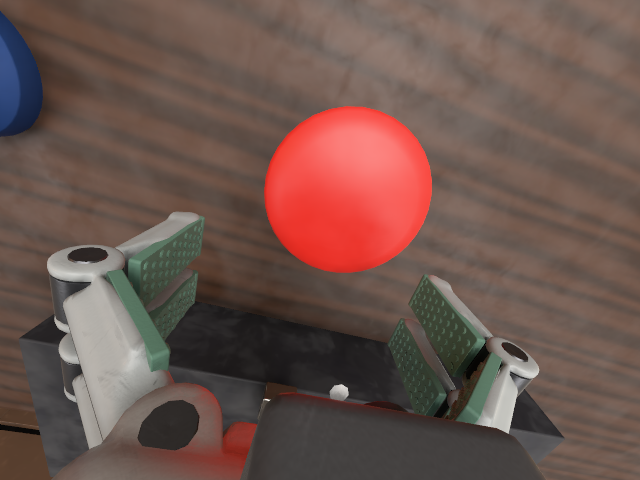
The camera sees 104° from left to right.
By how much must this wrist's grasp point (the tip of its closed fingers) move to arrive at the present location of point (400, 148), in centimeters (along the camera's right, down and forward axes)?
(5.1, -7.6, 0.4)

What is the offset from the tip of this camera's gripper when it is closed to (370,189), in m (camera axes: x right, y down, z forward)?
(0.036, -0.055, 0.012)

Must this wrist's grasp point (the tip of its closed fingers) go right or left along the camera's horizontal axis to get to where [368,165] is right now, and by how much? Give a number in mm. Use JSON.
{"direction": "right", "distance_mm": 34}

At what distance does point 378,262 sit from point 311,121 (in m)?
0.10

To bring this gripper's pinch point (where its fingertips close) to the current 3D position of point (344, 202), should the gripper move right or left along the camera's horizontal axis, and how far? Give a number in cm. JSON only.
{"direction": "right", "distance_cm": 2.1}

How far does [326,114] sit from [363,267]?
9.8 centimetres

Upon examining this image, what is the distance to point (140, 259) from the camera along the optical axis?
7.6cm

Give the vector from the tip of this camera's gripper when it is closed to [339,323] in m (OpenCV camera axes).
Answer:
(0.032, 0.082, 0.188)

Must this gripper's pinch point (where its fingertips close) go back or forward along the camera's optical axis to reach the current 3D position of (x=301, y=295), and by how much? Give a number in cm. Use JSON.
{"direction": "forward", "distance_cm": 17.0}

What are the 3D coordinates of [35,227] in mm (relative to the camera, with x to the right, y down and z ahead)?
(-300, -13, 264)

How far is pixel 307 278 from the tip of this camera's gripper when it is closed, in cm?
16.2

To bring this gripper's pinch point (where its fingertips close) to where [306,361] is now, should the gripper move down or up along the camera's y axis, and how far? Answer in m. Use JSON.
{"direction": "down", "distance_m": 0.106}

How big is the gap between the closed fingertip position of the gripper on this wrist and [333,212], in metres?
0.05

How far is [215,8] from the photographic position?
0.20 metres

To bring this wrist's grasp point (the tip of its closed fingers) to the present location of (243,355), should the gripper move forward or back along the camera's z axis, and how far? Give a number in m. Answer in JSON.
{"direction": "forward", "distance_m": 0.122}

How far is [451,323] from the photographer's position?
104mm

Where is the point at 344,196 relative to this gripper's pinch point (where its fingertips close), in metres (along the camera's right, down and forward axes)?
(0.021, -0.051, 0.013)

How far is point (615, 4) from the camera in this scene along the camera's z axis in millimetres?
199

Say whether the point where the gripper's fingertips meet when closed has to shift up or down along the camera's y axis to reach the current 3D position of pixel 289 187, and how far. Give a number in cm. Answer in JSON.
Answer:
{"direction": "up", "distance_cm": 5.6}

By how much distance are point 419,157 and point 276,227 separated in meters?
0.10
